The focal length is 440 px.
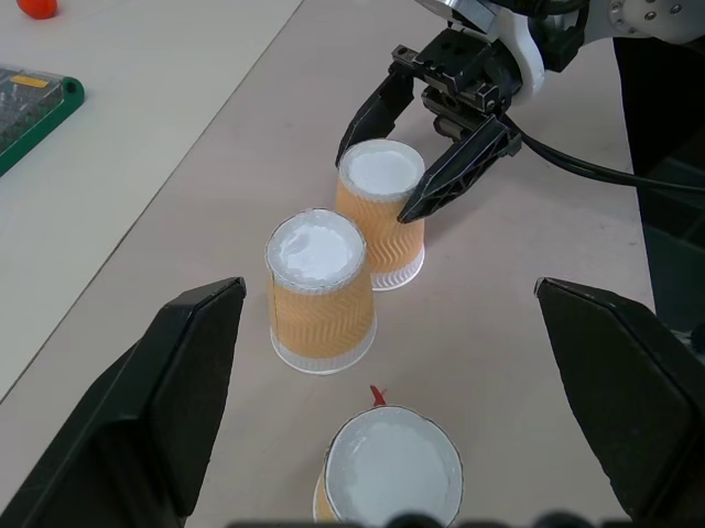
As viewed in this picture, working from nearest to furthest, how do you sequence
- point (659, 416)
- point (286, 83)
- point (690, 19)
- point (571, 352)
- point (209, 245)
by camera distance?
1. point (659, 416)
2. point (571, 352)
3. point (690, 19)
4. point (209, 245)
5. point (286, 83)

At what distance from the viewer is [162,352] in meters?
0.067

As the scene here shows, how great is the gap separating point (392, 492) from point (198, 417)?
10.7cm

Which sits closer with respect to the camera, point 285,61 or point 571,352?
point 571,352

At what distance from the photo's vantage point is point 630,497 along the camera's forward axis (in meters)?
0.070

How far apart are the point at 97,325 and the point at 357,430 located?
0.215 metres

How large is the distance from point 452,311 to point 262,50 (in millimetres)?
394

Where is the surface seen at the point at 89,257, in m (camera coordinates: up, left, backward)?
(0.006, 0.198, -0.326)

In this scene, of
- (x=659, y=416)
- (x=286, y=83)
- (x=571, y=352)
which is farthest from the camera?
(x=286, y=83)

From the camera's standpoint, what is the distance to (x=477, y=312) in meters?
0.294

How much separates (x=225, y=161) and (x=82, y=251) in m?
0.138

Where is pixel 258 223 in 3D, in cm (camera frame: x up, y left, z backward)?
(3.4, 7.4, -34.4)

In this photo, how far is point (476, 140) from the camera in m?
0.241

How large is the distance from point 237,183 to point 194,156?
2.26 inches

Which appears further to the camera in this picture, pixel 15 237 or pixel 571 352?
pixel 15 237

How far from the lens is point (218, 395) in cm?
8.5

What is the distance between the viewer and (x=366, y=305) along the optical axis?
0.247 meters

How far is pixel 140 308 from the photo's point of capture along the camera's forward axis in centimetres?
29.9

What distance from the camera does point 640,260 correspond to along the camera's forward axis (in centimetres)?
31.9

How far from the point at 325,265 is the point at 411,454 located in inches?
3.79

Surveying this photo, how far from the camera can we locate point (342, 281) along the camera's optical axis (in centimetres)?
21.3

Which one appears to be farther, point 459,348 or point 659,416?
point 459,348

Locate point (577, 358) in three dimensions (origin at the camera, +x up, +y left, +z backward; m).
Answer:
(-0.018, -0.045, -0.085)
